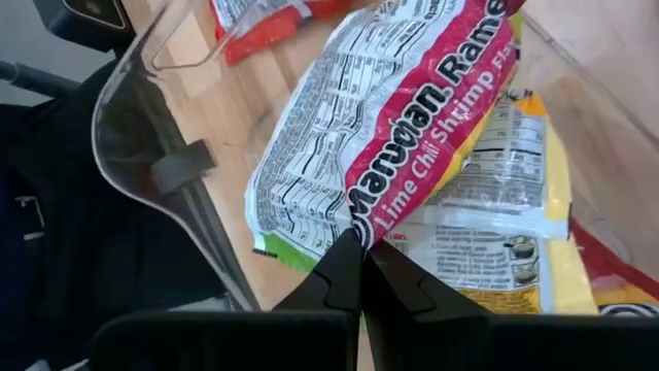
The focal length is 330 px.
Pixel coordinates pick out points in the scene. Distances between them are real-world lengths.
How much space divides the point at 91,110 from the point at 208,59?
46.2cm

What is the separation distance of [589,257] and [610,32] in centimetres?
12.3

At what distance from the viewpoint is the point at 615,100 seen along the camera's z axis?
180 mm

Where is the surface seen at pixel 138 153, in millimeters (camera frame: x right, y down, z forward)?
(-160, -29, 279)

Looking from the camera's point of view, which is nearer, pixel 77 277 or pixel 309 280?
pixel 309 280

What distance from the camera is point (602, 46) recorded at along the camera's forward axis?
17.9 cm

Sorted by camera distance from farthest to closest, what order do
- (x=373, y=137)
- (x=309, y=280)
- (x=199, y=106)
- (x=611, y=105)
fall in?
(x=199, y=106) > (x=611, y=105) > (x=373, y=137) > (x=309, y=280)

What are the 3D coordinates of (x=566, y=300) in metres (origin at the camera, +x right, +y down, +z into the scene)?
(0.090, 0.043, 0.126)

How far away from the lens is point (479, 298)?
132mm

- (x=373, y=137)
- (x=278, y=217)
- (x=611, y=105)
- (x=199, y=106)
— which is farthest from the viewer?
(x=199, y=106)

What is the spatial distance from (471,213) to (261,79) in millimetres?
178

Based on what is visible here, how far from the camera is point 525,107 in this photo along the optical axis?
0.133 meters

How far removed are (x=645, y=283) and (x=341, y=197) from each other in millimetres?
131

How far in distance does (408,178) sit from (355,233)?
2.5 cm

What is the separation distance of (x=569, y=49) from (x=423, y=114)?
0.136 metres

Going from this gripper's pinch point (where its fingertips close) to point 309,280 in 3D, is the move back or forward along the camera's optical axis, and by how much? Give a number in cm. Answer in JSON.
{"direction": "back", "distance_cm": 4.0}

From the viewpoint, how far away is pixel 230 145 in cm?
25.5

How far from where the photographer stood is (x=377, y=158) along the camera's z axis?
10.8 cm

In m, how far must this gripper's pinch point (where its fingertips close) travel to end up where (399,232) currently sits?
0.042

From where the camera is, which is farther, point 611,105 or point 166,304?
point 166,304

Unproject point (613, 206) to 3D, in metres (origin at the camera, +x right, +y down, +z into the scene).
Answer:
(0.157, 0.011, 0.184)

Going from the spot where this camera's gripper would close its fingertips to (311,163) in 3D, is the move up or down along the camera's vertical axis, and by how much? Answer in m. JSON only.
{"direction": "up", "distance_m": 0.028}

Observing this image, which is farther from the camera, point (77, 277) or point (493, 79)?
point (77, 277)

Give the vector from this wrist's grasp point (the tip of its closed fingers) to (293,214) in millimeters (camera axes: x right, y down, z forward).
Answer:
(-24, -8, 20)

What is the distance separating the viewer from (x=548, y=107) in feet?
0.622

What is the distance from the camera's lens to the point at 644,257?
0.181 metres

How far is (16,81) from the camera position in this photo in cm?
68.0
